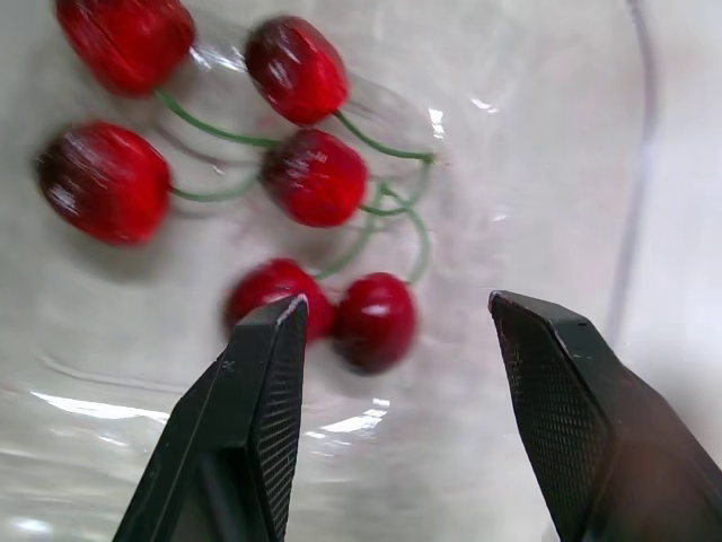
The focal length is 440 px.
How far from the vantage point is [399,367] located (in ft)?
0.500

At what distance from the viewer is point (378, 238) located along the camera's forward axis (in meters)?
0.150

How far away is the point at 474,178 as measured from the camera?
0.163 m

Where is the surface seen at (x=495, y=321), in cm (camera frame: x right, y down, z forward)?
(3.2, 1.2, 10.6)

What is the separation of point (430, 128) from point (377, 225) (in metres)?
0.040

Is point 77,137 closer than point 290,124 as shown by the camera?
Yes

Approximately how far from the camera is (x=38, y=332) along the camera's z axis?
0.117m

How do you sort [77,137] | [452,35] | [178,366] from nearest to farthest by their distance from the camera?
1. [77,137]
2. [178,366]
3. [452,35]

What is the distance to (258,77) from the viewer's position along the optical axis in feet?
0.405

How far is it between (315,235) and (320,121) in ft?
0.122

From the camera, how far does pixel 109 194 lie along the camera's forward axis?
106 mm

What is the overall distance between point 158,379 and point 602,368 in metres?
0.114

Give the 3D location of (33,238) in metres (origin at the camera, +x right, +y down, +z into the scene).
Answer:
(-0.087, -0.009, 0.116)

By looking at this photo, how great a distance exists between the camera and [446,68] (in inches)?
6.37

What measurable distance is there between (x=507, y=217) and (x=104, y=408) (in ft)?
0.488

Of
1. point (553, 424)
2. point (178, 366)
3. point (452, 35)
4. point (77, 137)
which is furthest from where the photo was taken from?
point (452, 35)

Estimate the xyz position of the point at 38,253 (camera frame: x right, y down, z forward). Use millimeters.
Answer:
(-86, -5, 116)

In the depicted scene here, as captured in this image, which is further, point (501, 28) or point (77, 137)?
point (501, 28)

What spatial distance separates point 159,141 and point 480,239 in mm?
112

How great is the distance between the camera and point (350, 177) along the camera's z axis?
126 mm

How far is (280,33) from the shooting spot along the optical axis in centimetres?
11.9

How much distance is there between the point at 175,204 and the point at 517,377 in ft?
0.339

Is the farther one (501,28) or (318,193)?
(501,28)
